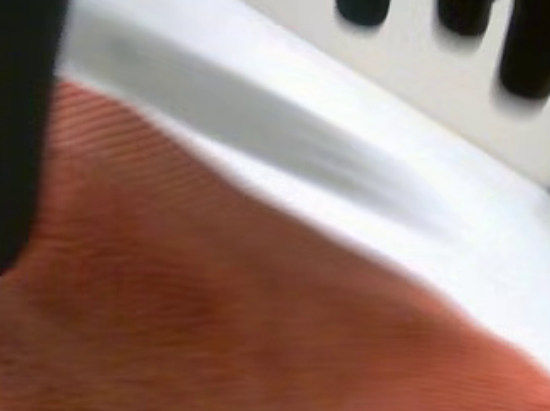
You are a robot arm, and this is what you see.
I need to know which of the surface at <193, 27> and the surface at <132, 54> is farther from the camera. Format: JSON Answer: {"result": "surface at <193, 27>"}
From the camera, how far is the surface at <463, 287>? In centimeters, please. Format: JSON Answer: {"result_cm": 36.4}
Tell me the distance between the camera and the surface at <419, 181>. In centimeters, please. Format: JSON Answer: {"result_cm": 46.9}
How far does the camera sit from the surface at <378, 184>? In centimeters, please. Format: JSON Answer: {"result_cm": 41.2}
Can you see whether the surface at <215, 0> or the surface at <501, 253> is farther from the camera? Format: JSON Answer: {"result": "surface at <215, 0>"}
